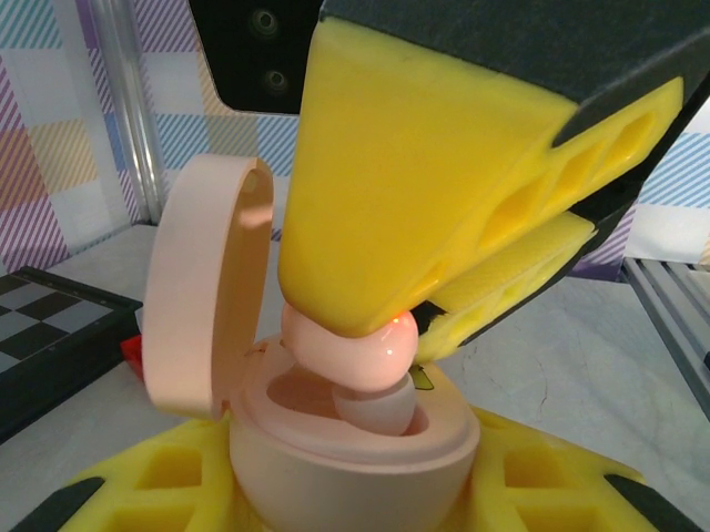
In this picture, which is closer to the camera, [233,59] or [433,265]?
[433,265]

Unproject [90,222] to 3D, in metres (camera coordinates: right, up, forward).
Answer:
(-0.387, 0.068, 0.647)

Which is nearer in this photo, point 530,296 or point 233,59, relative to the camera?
point 530,296

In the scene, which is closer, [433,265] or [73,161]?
[433,265]

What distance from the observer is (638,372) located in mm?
373

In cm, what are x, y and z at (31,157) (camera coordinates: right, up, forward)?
(-40.4, 14.0, 54.9)

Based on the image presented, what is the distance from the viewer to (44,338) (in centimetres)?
35.0

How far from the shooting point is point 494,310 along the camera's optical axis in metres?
0.091

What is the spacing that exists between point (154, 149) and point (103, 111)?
0.289ft

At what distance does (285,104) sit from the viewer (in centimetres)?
13.9

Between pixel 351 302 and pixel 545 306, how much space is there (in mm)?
468

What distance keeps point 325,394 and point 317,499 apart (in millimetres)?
17

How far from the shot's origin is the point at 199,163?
0.056 meters

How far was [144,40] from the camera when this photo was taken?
64.1 centimetres

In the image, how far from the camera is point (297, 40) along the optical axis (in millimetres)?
126

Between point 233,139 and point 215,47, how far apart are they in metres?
0.577

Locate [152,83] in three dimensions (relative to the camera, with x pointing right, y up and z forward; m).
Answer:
(-0.303, 0.284, 0.667)

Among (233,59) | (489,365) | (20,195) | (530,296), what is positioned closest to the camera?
(530,296)

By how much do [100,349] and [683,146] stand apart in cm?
65.9

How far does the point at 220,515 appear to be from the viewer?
0.173 ft

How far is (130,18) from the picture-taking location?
24.79 inches

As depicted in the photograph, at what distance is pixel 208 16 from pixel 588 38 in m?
0.110

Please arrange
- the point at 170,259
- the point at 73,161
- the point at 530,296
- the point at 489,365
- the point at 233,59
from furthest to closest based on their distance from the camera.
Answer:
the point at 73,161
the point at 489,365
the point at 233,59
the point at 530,296
the point at 170,259
